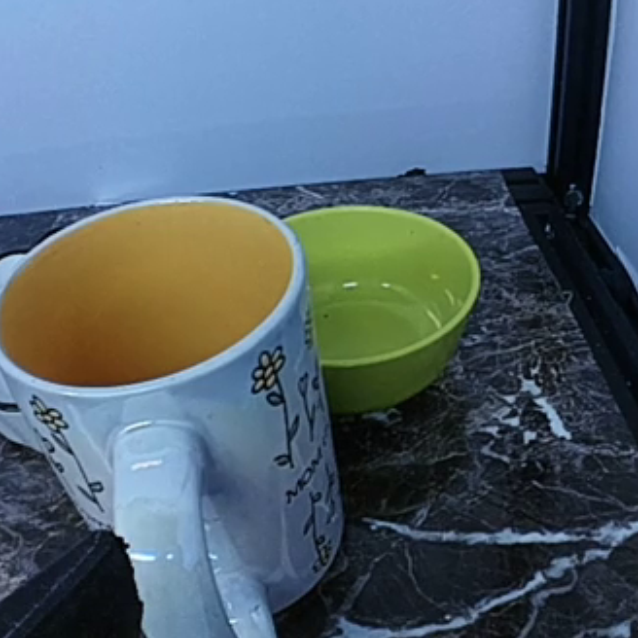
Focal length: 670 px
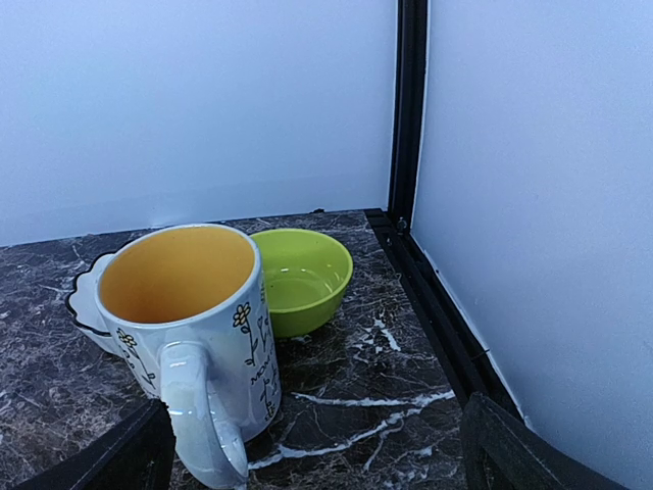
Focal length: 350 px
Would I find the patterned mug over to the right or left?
left
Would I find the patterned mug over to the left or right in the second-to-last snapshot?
left
